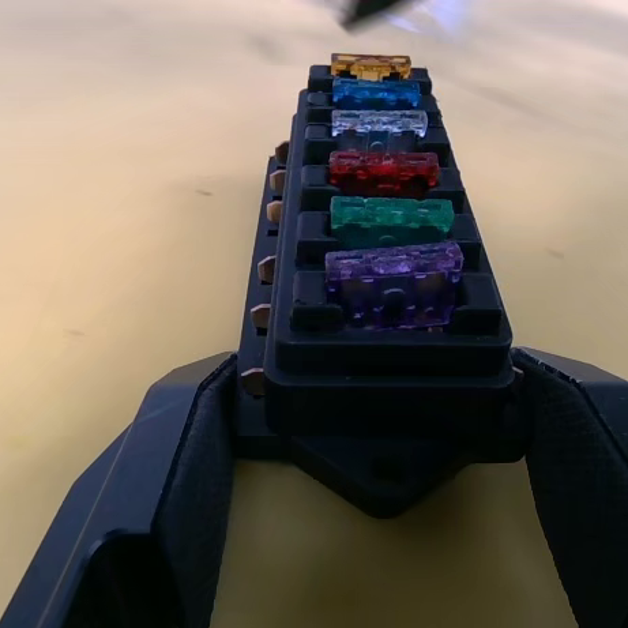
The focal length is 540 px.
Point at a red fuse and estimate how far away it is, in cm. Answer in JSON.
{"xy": [361, 173], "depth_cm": 11.2}
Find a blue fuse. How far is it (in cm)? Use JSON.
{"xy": [353, 94], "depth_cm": 13.7}
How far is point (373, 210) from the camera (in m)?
0.100
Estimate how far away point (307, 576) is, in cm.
8.6
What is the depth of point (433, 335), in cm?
8.4
